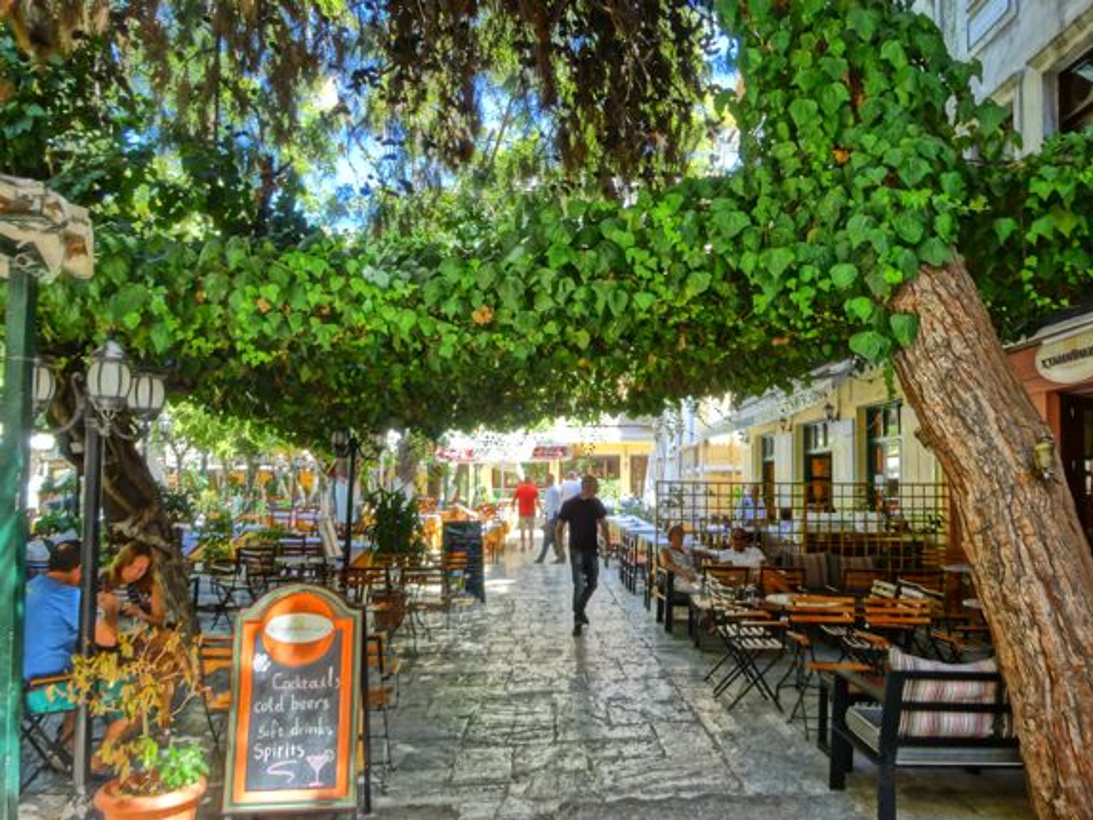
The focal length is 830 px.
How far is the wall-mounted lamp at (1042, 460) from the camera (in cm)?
343.2
